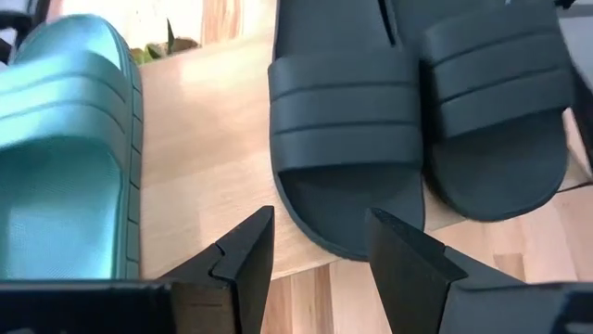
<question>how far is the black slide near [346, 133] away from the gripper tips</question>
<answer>That's about 2.9 inches.</answer>
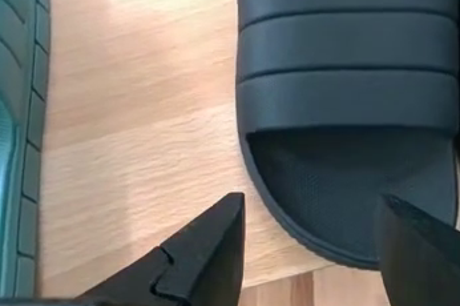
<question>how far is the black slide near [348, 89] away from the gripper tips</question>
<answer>That's about 2.7 inches.</answer>
